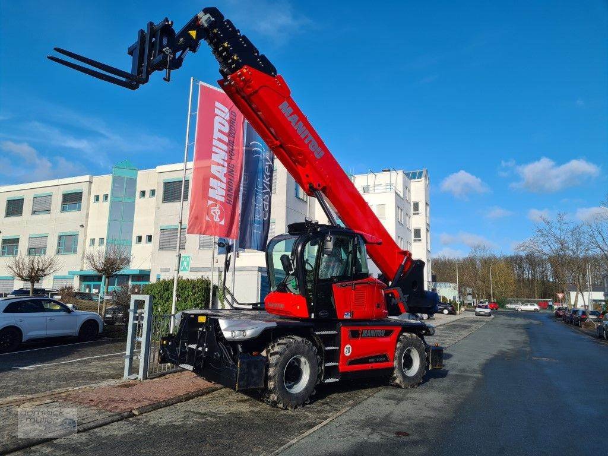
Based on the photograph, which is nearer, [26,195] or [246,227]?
[246,227]

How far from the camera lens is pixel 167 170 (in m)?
30.7

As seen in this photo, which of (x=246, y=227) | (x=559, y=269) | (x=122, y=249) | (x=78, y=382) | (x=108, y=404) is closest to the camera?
(x=108, y=404)

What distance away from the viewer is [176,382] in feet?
24.6

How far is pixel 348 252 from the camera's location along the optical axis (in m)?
7.51

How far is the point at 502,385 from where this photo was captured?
28.2 feet

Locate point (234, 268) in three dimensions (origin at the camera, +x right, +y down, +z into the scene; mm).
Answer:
(-2051, 1196, 12273)

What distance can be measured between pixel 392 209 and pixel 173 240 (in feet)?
61.9

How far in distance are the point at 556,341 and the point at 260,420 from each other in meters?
19.4

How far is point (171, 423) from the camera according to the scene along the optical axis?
5.49 m

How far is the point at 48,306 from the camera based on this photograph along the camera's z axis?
41.0ft

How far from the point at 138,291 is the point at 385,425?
16.7 metres

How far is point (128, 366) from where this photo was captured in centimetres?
777

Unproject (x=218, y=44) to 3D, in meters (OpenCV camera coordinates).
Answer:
(-1.43, -3.07, 7.00)

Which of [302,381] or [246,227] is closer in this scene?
[302,381]

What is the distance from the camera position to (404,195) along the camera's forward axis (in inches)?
1748

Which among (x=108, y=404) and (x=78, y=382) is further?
(x=78, y=382)

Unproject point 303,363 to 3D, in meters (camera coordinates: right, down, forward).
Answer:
(0.00, 2.10, 6.50)

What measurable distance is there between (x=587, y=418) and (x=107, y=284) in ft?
60.5

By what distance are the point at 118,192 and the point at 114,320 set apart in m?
25.7

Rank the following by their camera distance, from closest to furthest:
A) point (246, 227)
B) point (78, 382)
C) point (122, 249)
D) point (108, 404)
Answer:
point (108, 404) < point (78, 382) < point (246, 227) < point (122, 249)

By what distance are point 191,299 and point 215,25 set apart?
27.4ft

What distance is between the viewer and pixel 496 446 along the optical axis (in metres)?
4.91
